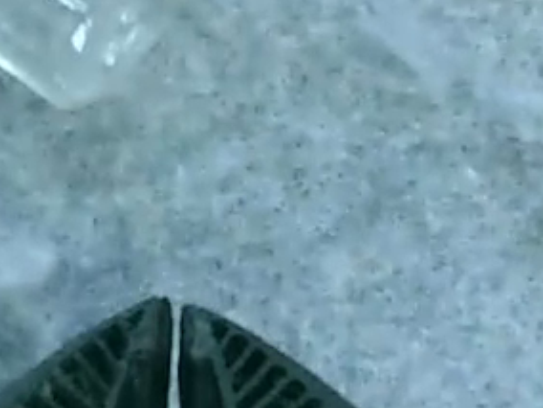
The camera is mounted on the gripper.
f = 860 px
Operator: the camera and the spot at pixel <423, 171> more than 40 cm apart? Yes or no?
Robot: no
Operator: How far does the camera sit from the spot at pixel <303, 186>?
Robot: I'd say 14.7 cm.
Operator: The spot at pixel <402, 171> closer than 7 cm to the lens? Yes or no?
Robot: no
